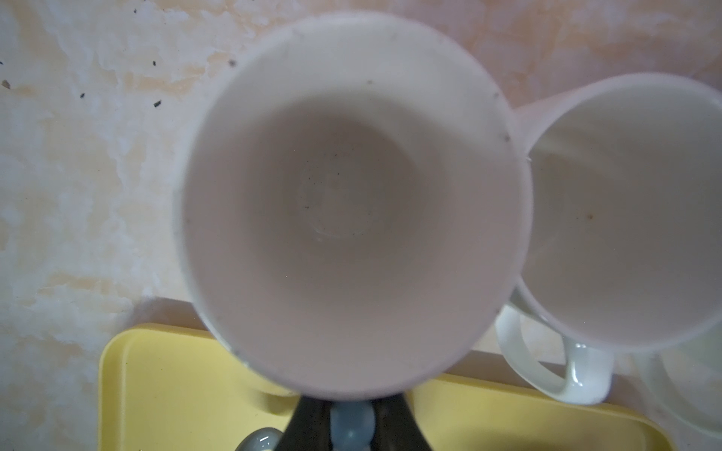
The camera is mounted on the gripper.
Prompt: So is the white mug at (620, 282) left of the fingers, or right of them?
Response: right

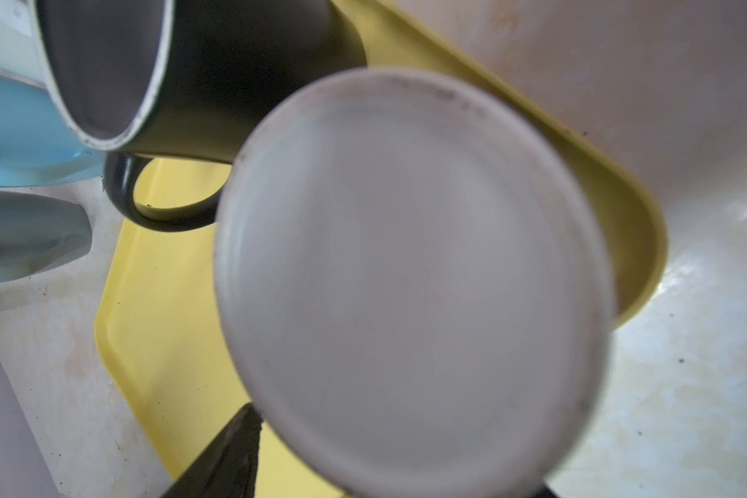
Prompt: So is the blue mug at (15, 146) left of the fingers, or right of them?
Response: left

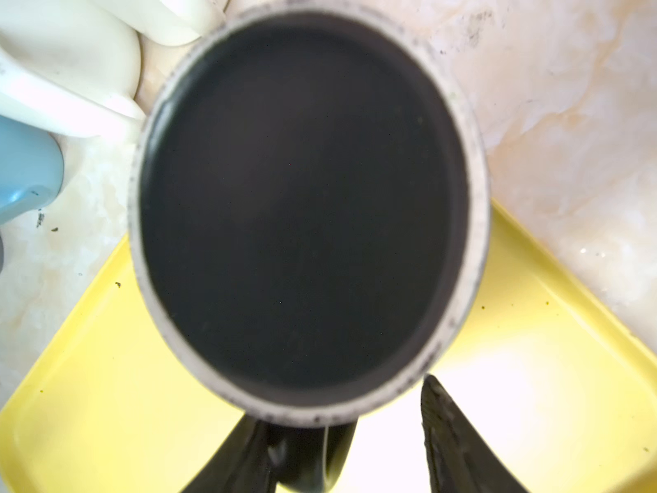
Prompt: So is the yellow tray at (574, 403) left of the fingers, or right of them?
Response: right

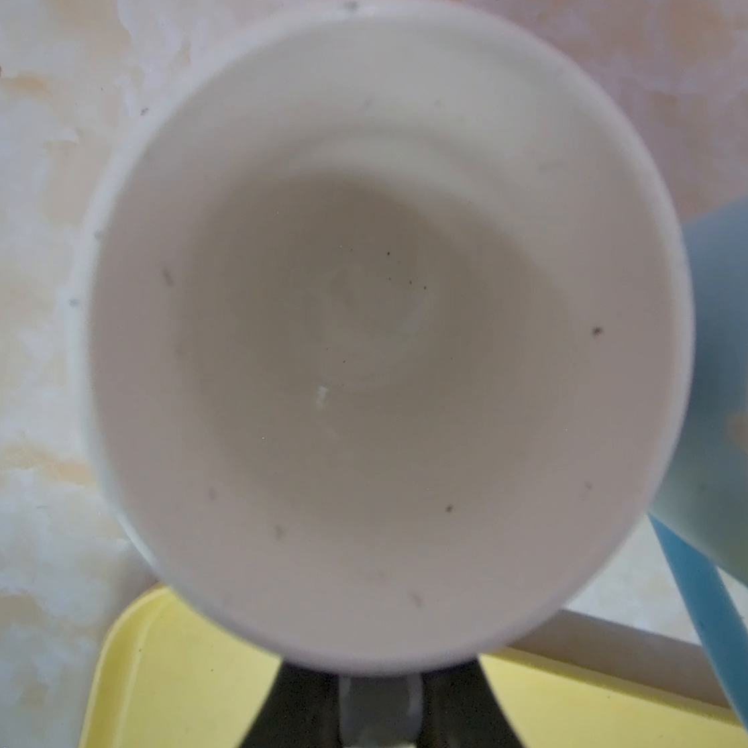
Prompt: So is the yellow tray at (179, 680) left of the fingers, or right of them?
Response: left

